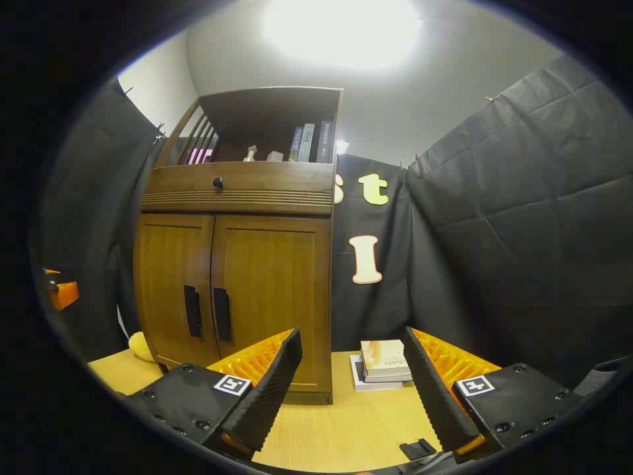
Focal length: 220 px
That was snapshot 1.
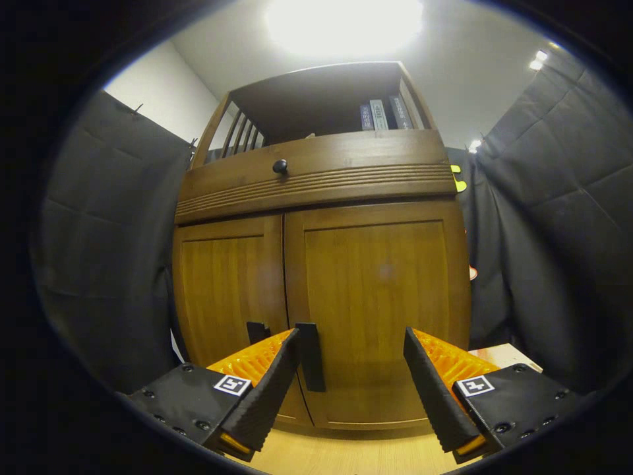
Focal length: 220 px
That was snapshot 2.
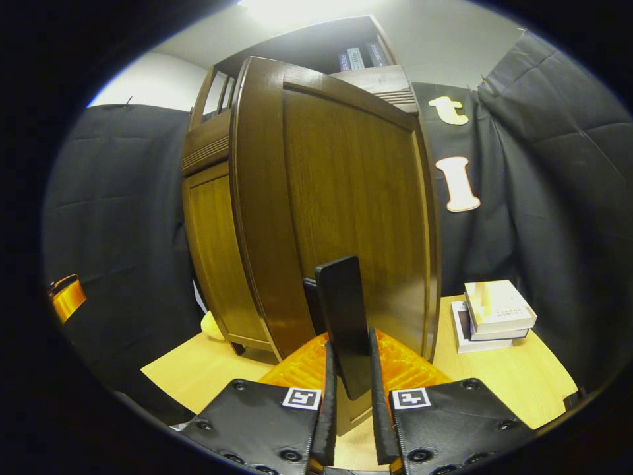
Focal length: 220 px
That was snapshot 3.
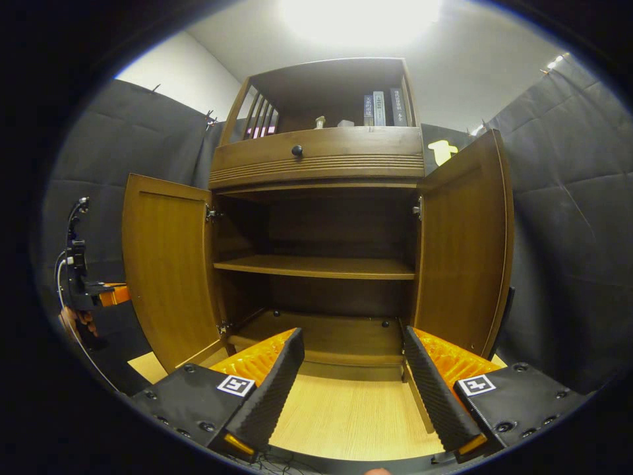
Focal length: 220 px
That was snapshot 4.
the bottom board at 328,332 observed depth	24.7 in.
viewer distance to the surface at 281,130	34.1 in.
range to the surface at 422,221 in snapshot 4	15.2 in.
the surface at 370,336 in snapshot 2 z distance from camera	10.7 in.
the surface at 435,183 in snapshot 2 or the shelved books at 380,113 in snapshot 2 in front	The surface at 435,183 in snapshot 2.
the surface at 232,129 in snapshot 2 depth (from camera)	24.0 in.
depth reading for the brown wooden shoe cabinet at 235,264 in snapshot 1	18.0 in.
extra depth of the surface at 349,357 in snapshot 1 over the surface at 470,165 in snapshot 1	4.5 in.
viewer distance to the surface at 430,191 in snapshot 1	39.9 in.
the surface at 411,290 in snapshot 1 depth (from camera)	42.5 in.
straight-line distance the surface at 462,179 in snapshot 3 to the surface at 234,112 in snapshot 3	42.8 in.
